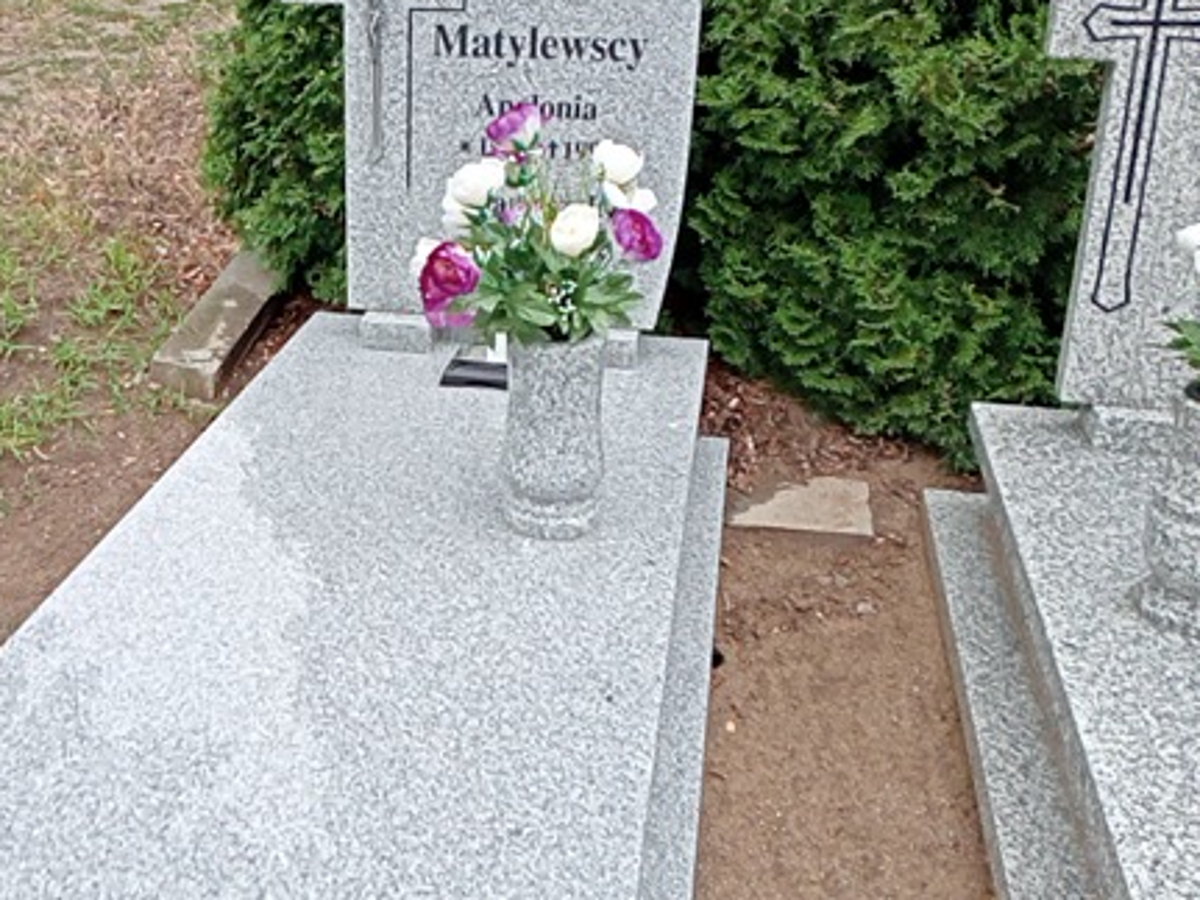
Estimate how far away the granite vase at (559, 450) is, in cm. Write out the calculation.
Edges: (557, 343), (557, 540)
Real size ≈ 28.4 cm
Size in pixels = 540 - 343 = 197 px
Focal length ≈ 1440 px
Depth = focal length * real size / size in pixels = 1440 * 28.4 / 197 = 207.6 cm
